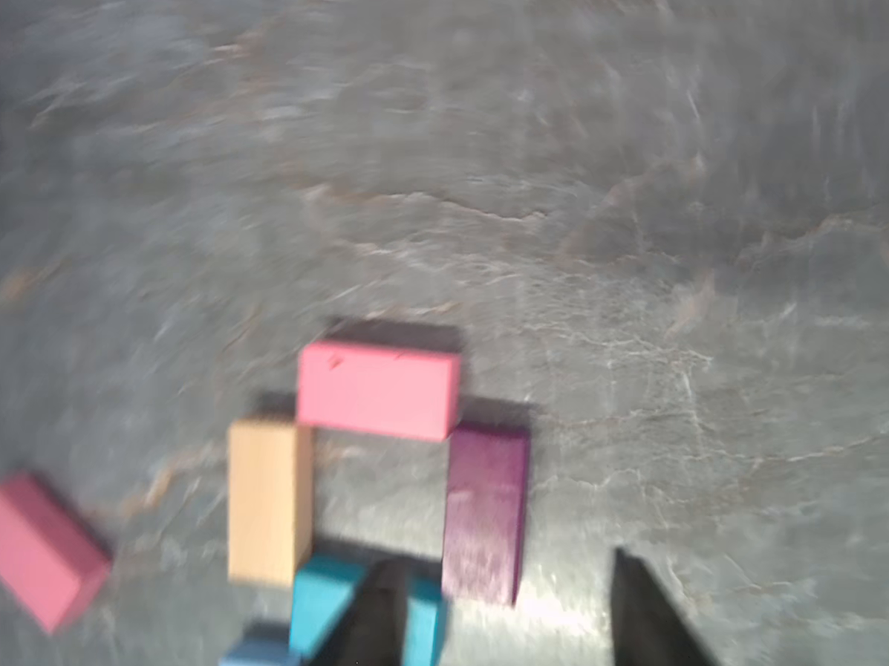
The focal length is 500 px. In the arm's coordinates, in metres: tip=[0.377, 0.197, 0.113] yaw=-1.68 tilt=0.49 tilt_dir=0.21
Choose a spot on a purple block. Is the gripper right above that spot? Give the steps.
Purple block: at (487, 485)
Going straight down, the gripper lands at: (546, 452)
Gap right in the image ≈ -0.020 m
Gap up in the image ≈ -0.008 m
Image right, in the arm's axes = (cos(yaw), sin(yaw)) = (cos(-1.68), sin(-1.68)) = (-0.109, -0.994)
Image up, in the arm's axes = (-sin(yaw), cos(yaw)) = (0.994, -0.109)
Move = gap right × image right + gap up × image up = -0.020 × (-0.109, -0.994) + (-0.008) × (0.994, -0.109) = (-0.006, 0.021) m
New position = tip + move = (0.377, 0.197) + (-0.006, 0.021) = (0.371, 0.218) m
Distance to move = √((-0.006)² + 0.021²) = 0.022 m
Lined up (within 0.02 m)? 0.022 ≥ 0.02, so no
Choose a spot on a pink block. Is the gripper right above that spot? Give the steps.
Pink block: at (32, 544)
Going straight down, the gripper lands at: (546, 452)
Gap right in the image ≈ -0.221 m
Gap up in the image ≈ -0.045 m
Image right, in the arm's axes = (cos(yaw), sin(yaw)) = (cos(-1.68), sin(-1.68)) = (-0.109, -0.994)
Image up, in the arm's axes = (-sin(yaw), cos(yaw)) = (0.994, -0.109)
Move = gap right × image right + gap up × image up = -0.221 × (-0.109, -0.994) + (-0.045) × (0.994, -0.109) = (-0.021, 0.225) m
New position = tip + move = (0.377, 0.197) + (-0.021, 0.225) = (0.356, 0.422) m
Distance to move = √((-0.021)² + 0.225²) = 0.226 m
Lined up (within 0.02 m)? 0.226 ≥ 0.02, so no
